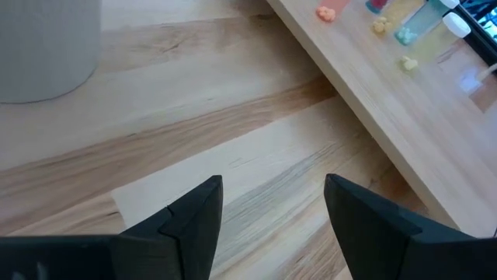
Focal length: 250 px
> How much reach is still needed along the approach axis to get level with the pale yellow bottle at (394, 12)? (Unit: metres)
0.220 m.
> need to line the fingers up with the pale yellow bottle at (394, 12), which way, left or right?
Right.
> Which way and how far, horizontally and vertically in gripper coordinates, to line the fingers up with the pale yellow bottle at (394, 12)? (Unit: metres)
Right 0.152 m, then up 0.097 m.
